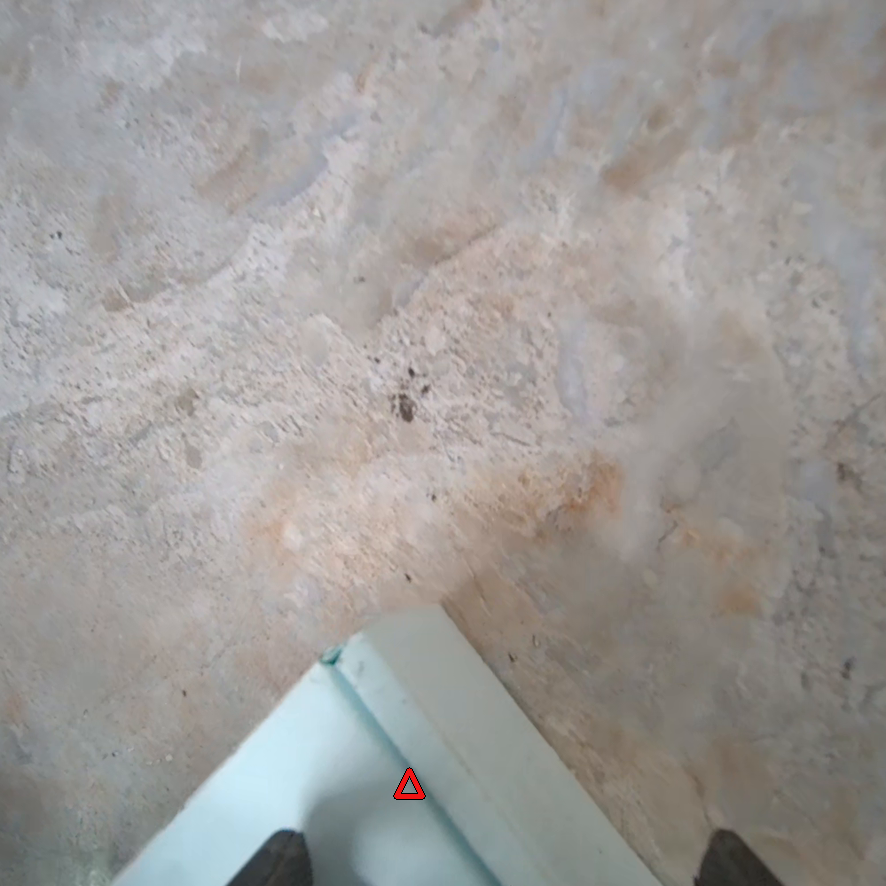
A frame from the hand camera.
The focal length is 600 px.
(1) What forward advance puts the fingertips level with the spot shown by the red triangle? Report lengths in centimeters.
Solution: 0.5 centimeters.
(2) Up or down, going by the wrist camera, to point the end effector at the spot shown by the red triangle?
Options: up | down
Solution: up
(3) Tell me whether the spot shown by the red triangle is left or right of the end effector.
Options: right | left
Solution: left
